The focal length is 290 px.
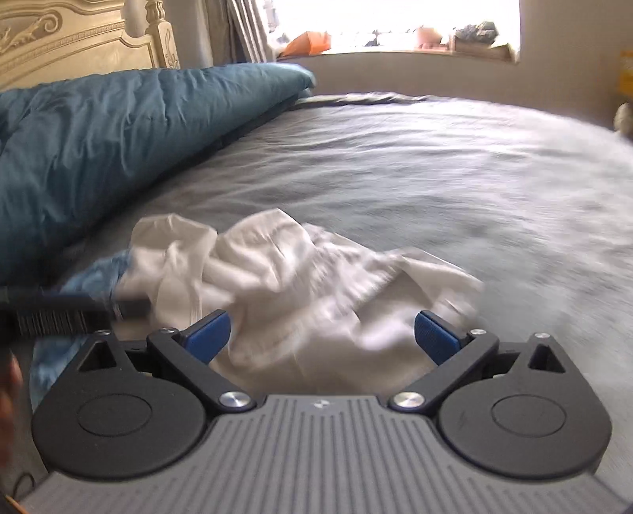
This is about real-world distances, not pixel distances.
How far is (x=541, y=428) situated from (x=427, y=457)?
0.089 ft

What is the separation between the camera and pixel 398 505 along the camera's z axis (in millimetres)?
33

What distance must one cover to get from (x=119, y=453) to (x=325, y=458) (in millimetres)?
40

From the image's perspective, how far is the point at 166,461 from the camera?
3.9 cm

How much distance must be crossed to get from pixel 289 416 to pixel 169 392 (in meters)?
0.028

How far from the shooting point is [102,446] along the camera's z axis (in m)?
0.038

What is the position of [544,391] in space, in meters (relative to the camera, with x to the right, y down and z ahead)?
(0.054, 0.031, 0.051)

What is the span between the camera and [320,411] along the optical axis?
0.187 feet

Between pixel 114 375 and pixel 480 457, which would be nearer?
pixel 480 457

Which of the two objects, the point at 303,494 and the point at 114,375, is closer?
the point at 303,494

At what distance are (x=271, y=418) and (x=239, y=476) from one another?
16 millimetres

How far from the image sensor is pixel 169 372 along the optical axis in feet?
0.232

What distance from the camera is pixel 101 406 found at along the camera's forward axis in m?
0.047

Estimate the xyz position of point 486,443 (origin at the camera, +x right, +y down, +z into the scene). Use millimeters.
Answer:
(31, 34, 41)

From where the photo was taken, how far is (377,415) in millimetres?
55

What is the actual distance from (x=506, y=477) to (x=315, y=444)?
3.6 centimetres

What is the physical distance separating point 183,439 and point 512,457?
2.42 inches

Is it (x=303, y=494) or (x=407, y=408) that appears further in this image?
(x=407, y=408)

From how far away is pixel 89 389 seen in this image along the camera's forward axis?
52mm

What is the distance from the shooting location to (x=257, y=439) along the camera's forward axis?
48mm

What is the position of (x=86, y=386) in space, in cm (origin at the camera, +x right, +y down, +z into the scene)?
(-6.0, 3.2, 5.3)
